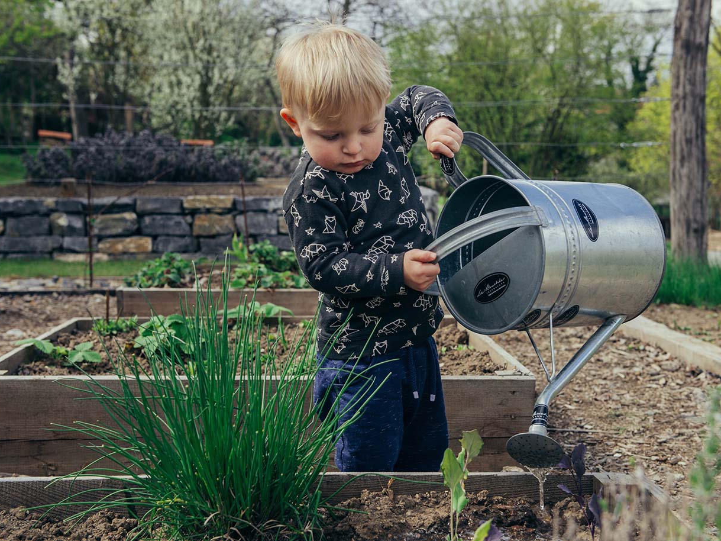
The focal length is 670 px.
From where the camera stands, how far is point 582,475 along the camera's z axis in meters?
1.55

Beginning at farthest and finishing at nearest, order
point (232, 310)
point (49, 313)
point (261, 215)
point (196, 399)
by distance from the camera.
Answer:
point (261, 215)
point (49, 313)
point (232, 310)
point (196, 399)

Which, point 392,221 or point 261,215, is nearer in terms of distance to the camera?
point 392,221

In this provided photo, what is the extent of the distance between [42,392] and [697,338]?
3917 millimetres

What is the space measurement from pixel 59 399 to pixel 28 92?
24.6 meters

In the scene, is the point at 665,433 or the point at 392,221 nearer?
the point at 392,221

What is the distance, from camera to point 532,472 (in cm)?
152

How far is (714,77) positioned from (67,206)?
670 inches

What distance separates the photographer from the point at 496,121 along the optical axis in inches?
617

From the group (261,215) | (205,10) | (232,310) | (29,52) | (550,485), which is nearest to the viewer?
(550,485)

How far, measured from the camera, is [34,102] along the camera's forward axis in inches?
878

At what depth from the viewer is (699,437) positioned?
9.17ft

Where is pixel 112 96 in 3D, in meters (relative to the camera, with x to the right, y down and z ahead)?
(-6.53, -4.59, 17.77)

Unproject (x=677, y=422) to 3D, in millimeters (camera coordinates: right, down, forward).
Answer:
(1413, 676, 3001)

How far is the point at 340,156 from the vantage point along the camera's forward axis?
1586 millimetres

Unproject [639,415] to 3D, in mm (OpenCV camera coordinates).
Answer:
(1305, 676, 3148)

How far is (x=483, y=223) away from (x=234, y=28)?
49.4 ft

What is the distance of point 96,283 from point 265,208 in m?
2.76

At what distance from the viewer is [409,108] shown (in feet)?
6.72

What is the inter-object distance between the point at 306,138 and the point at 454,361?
162 centimetres

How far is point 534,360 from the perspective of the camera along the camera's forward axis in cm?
403

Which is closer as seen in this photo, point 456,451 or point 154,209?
point 456,451

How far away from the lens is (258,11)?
15728 mm
